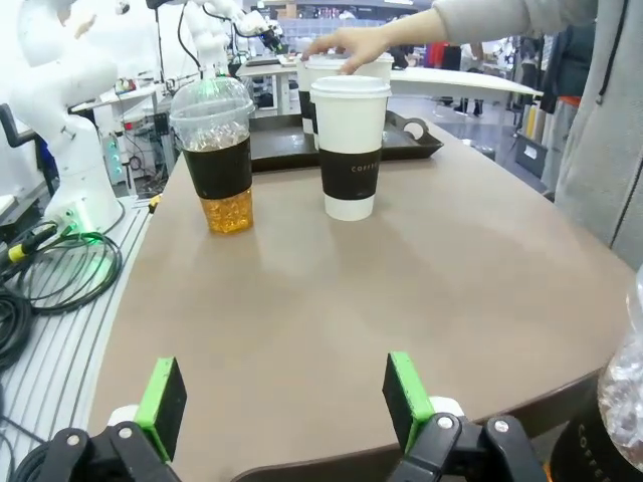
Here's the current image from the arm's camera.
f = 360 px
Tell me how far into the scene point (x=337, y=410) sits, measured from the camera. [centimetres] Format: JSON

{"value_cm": 23.3}

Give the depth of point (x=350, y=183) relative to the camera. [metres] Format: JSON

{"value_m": 0.414}

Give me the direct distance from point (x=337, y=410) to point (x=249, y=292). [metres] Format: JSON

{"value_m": 0.149}

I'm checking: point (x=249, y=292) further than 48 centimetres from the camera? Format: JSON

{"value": false}

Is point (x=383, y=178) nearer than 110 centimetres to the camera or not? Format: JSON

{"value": true}

